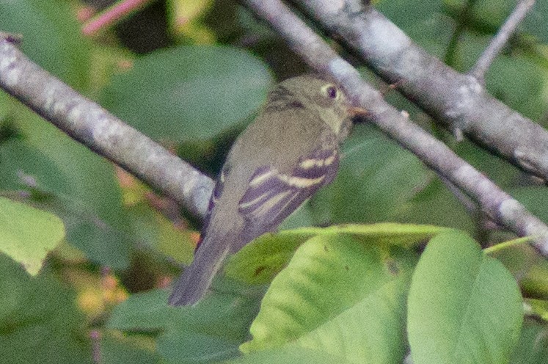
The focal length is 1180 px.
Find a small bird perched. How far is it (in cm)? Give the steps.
Pixel: (270, 174)
Edges: (173, 304), (334, 84)
Apparent span = √((334 − 173)² + (304 − 84)²) = 273 px
True span ≈ 11.8 cm
Distance = focal length × true span / apparent span = 1180 × 11.8 / 273 = 51.0 cm
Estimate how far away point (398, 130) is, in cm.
42.1
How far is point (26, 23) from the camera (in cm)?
45.3
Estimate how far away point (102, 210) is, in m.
0.424
